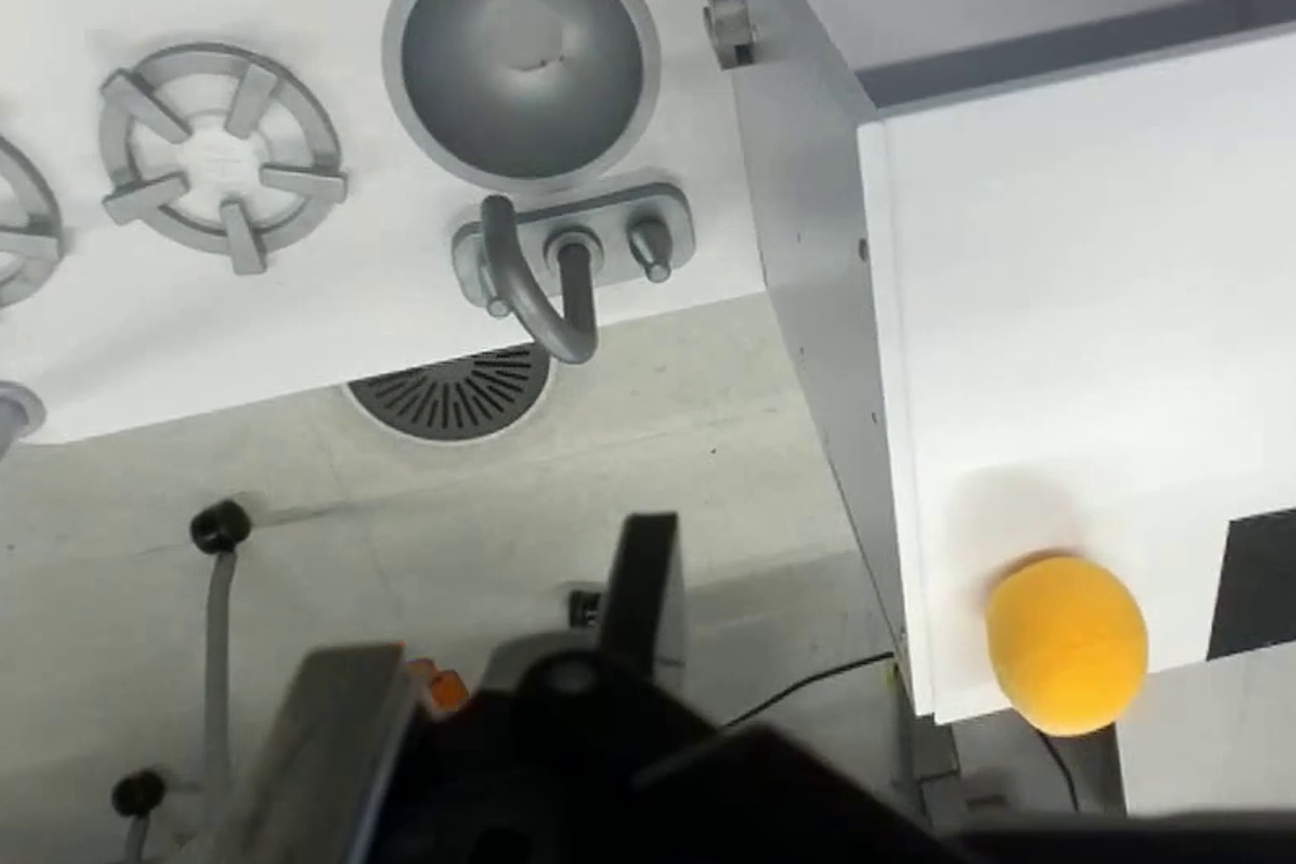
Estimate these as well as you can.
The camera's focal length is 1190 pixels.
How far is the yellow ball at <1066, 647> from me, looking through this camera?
That's 18.0 in.
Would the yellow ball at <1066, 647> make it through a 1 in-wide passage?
No.
